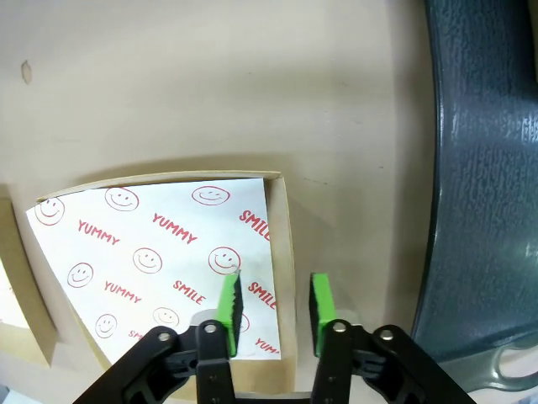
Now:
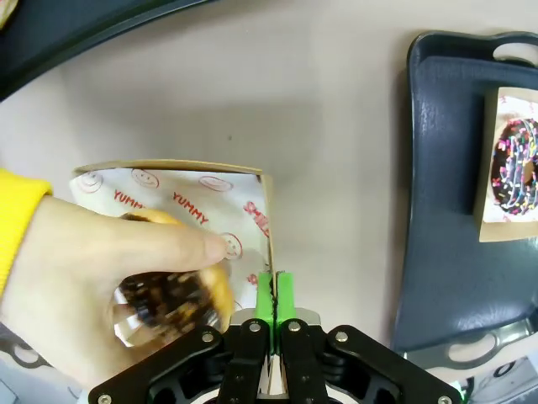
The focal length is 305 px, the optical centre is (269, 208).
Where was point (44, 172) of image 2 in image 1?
out of view
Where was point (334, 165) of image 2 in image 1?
out of view
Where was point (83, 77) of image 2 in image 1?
out of view
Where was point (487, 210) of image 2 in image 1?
out of view
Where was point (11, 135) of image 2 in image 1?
out of view
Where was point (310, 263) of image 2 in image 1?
[237, 145]
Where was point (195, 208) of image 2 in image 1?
moved
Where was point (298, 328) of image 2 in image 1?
on the gripper
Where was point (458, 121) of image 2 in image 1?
out of view
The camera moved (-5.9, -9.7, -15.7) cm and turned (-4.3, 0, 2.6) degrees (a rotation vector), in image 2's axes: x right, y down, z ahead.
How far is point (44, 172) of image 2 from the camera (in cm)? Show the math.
Same point in image 1: out of view, so can't triangulate
Estimated depth ≈ 27.2 cm
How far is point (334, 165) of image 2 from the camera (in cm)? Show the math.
Same point in image 1: out of view, so can't triangulate
Estimated depth ≈ 26.2 cm
